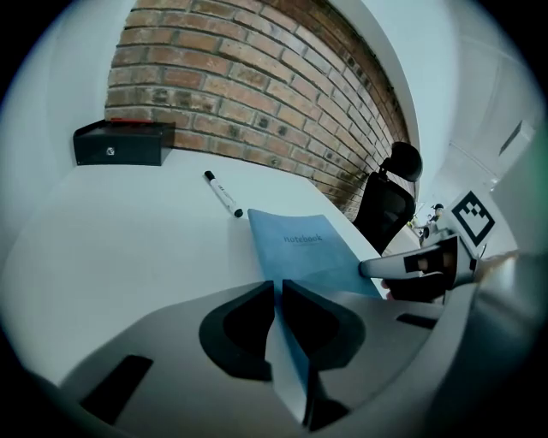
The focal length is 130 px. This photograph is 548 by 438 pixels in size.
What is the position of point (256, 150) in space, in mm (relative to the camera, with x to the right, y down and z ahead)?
(-70, -244, 436)

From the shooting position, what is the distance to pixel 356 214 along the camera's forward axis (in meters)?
1.24

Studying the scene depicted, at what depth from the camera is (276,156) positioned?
0.48m

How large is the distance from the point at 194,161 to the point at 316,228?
345 mm

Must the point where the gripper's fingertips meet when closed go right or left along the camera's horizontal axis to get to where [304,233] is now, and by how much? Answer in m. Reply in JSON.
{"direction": "right", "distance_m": 0.034}

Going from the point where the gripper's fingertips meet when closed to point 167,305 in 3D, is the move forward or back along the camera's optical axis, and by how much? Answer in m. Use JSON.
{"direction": "back", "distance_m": 0.024}

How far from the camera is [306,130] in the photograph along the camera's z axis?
44.8 cm

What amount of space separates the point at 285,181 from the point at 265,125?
208 mm

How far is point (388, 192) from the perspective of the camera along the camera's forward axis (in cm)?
57.5

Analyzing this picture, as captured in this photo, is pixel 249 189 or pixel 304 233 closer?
pixel 304 233

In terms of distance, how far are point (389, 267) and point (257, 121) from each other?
1.598 feet

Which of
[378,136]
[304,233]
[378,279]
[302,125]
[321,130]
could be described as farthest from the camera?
[378,136]

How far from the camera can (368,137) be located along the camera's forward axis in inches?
22.95

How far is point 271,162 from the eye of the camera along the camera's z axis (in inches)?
19.38

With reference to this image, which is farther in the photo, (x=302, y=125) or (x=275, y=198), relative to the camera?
(x=302, y=125)

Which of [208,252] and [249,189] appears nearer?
[208,252]

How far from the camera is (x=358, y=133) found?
0.54m

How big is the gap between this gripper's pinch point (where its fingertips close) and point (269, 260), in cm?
3.3

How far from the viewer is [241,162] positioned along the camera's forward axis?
0.41m

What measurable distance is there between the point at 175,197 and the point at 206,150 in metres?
0.26

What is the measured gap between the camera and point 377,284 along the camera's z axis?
9.26 inches

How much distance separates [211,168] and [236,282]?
294 millimetres

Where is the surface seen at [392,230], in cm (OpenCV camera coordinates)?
(61.0, 6.6, 54.3)

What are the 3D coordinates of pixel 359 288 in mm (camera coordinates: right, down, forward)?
(108, 92, 140)

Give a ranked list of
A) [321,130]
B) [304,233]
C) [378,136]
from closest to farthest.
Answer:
[304,233], [321,130], [378,136]

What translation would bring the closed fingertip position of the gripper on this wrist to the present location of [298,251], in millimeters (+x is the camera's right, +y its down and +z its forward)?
(20, -11, 48)

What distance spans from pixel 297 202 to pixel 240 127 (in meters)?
0.30
